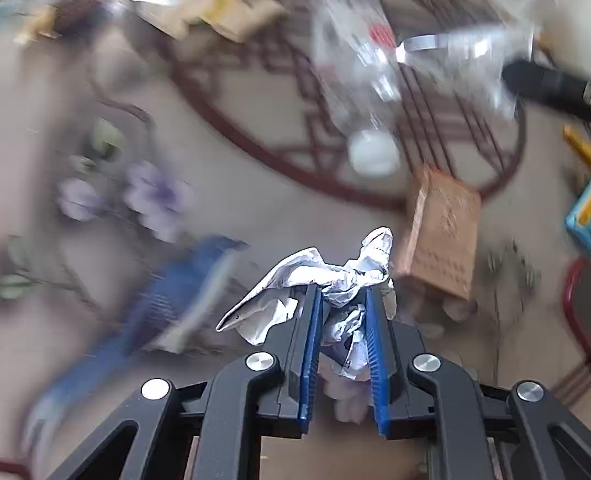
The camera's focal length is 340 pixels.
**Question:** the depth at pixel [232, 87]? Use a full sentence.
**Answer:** From where the picture was taken, pixel [232, 87] is about 0.229 m away.

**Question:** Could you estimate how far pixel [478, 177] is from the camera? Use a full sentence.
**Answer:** From where the picture was taken, pixel [478, 177] is about 0.272 m away.

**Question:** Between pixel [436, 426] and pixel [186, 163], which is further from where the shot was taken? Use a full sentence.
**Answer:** From the camera's viewpoint, the farther of pixel [186, 163] and pixel [436, 426] is pixel [186, 163].

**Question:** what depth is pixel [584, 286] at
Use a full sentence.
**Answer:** The range from the camera to pixel [584, 286] is 0.266 m.

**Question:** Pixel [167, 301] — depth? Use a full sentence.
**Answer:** From where the picture was taken, pixel [167, 301] is about 0.181 m away.

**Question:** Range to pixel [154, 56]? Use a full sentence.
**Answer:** The range from the camera to pixel [154, 56] is 0.219 m.

